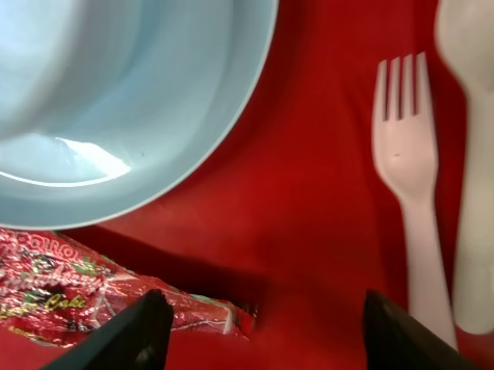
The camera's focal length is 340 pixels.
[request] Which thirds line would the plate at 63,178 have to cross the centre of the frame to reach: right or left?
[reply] right
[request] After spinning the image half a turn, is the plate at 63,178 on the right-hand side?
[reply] yes
